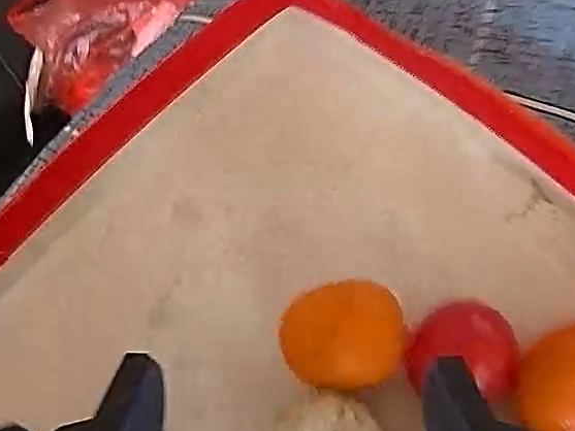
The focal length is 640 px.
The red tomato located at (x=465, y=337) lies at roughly 16 centimeters from the camera.
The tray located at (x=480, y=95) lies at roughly 19 centimeters from the camera.
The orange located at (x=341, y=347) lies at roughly 17 centimeters from the camera.
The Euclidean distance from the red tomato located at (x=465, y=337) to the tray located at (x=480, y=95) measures 8 centimeters.
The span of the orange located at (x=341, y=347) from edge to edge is 4 centimeters.
